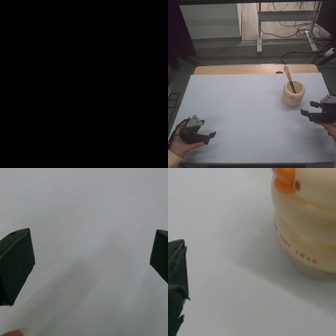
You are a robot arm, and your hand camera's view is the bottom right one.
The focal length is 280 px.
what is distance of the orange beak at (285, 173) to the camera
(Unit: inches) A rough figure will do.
6
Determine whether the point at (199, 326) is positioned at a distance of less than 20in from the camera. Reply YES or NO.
YES.
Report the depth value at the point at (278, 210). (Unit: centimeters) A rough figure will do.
20
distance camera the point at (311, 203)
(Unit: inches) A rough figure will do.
7
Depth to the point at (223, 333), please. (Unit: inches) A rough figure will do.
8
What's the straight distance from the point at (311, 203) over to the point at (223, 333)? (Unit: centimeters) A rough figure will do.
11
